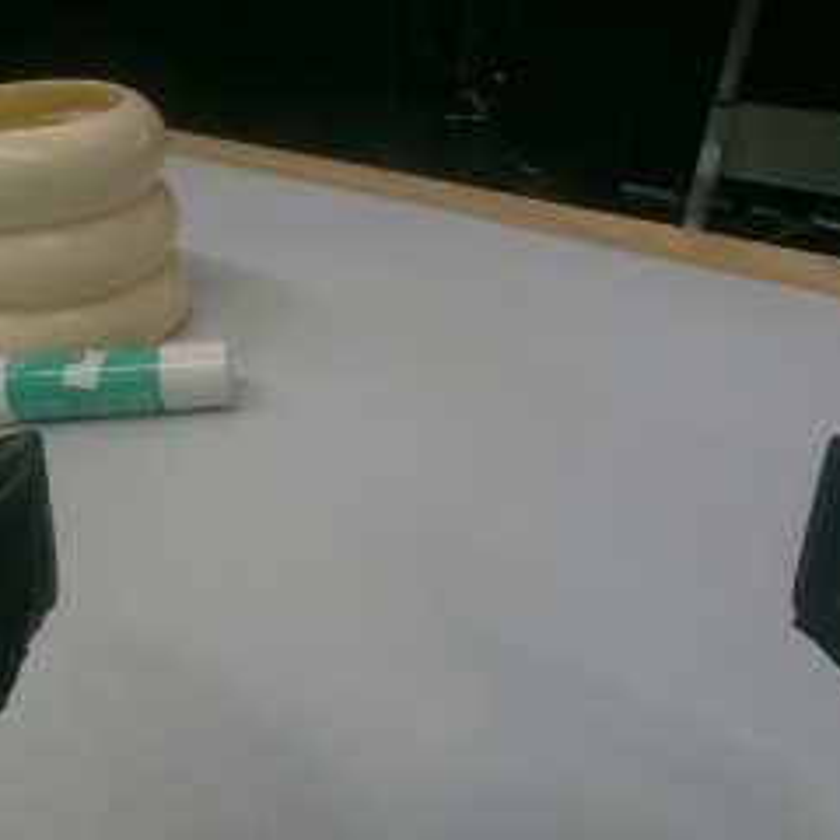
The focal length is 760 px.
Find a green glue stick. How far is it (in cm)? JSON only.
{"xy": [169, 376], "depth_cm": 28.2}
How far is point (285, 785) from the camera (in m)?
0.176
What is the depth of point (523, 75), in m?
1.893
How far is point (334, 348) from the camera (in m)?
0.331
